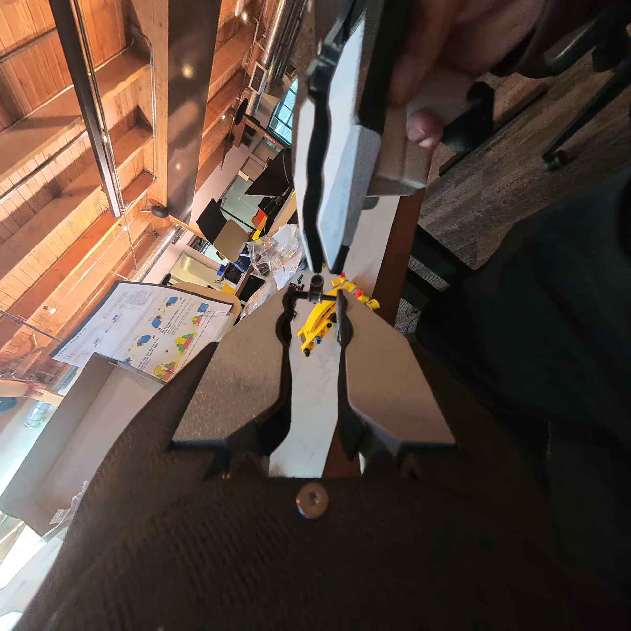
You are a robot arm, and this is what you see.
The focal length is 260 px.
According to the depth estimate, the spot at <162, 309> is 0.759 metres from the camera.
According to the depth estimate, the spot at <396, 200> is 0.303 metres from the camera.
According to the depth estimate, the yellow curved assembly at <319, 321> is 0.254 metres from the camera.
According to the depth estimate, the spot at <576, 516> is 0.238 metres from the camera.
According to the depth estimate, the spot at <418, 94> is 0.138 metres from the camera.
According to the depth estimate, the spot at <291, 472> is 0.212 metres from the camera.
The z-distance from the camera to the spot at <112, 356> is 0.684 metres.
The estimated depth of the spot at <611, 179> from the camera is 0.201 metres.
